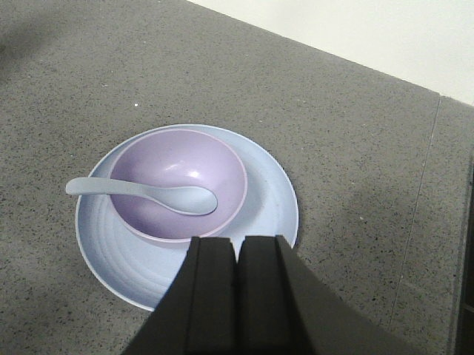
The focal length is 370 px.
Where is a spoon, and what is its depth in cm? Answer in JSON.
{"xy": [185, 200], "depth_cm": 40.0}
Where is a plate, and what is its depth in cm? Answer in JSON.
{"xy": [135, 269], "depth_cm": 35.0}
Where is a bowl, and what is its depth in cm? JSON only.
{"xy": [176, 157], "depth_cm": 40.8}
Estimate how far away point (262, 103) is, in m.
0.53
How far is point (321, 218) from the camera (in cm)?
41.5
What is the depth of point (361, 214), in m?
0.43
